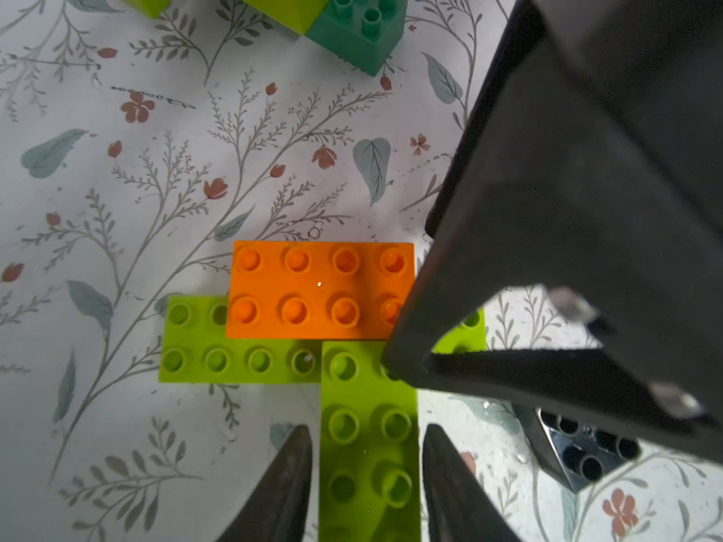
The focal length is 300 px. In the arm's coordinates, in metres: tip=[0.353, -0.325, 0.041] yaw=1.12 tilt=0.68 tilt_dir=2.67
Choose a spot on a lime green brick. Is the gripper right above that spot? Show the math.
Lime green brick: at (367, 423)
Where the gripper would land: (372, 439)
Gap right in the picture: about -0.002 m
Gap up in the picture: about 0.006 m
Picture right, in the arm's axes = (cos(yaw), sin(yaw)) = (cos(1.12), sin(1.12)) = (0.436, 0.900)
Picture up, in the arm's axes = (-sin(yaw), cos(yaw)) = (-0.900, 0.436)
Move = gap right * picture right + gap up * picture up = -0.002 * (0.436, 0.900) + 0.006 * (-0.900, 0.436) = (-0.006, 0.001) m
Target = tip + move = (0.353, -0.325) + (-0.006, 0.001) = (0.347, -0.324) m
Length of the move = sqrt((-0.006)^2 + 0.001^2) = 0.006 m
Lined up (within 0.02 m)? 0.006 < 0.02, so yes
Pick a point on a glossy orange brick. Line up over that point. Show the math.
Glossy orange brick: at (321, 287)
Where the gripper would land: (372, 439)
Gap right in the picture: about -0.017 m
Gap up in the picture: about 0.044 m
Picture right, in the arm's axes = (cos(yaw), sin(yaw)) = (cos(1.12), sin(1.12)) = (0.436, 0.900)
Picture up, in the arm's axes = (-sin(yaw), cos(yaw)) = (-0.900, 0.436)
Move = gap right * picture right + gap up * picture up = -0.017 * (0.436, 0.900) + 0.044 * (-0.900, 0.436) = (-0.047, 0.004) m
Target = tip + move = (0.353, -0.325) + (-0.047, 0.004) = (0.306, -0.321) m
Length of the move = sqrt((-0.047)^2 + 0.004^2) = 0.047 m
Lined up already (within 0.02 m)? 0.047 >= 0.02, so no
